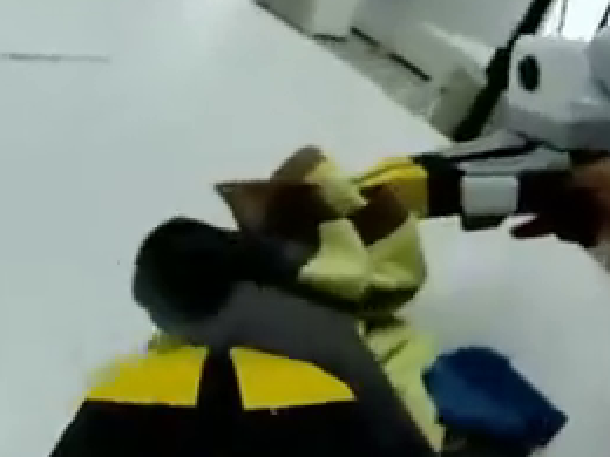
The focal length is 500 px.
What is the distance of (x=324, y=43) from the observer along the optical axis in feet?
13.93

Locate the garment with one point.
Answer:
(348,261)

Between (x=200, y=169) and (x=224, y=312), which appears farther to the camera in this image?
(x=200, y=169)

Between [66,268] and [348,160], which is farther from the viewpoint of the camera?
[348,160]

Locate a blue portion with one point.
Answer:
(493, 399)

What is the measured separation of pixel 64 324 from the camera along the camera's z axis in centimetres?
21.0

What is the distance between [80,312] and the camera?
0.22m

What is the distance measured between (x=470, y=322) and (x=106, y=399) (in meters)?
0.32

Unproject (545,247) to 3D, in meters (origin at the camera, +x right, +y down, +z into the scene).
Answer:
(0.292, 0.033, 0.556)

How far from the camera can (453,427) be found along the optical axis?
22.8 cm

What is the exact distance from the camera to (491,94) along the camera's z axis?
0.84 meters

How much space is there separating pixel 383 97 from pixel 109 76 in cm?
43.6

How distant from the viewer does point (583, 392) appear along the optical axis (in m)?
0.35

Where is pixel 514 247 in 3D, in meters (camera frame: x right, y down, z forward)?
(0.231, 0.027, 0.513)

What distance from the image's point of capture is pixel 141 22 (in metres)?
0.56

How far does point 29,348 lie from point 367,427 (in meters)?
0.17

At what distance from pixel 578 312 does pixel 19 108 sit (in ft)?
1.79

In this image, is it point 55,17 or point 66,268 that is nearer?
point 66,268

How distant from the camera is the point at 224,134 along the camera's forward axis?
1.388 feet
